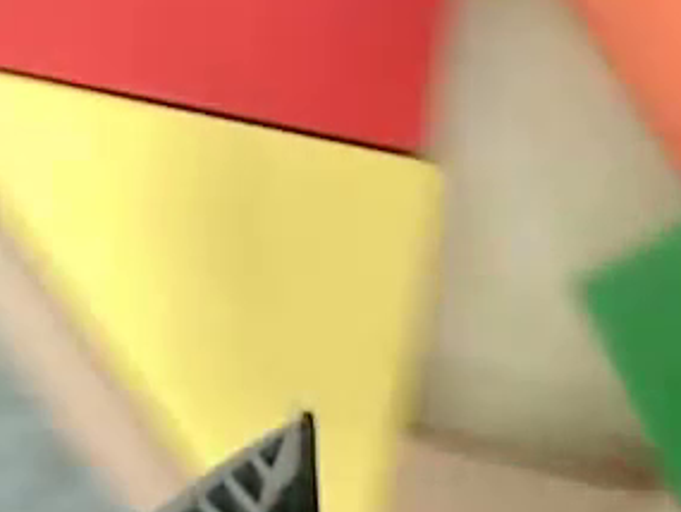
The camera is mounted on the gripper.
### I want to know how far the point at (113, 159) is from the point at (562, 161). Answer in millimetres.
58 millimetres

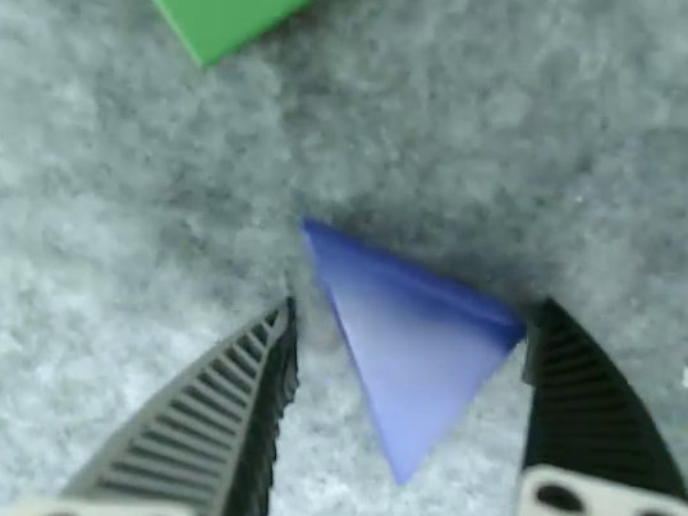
### I want to know how far the point at (202, 170) is from the point at (273, 165). Answer in millimetres.
13 millimetres

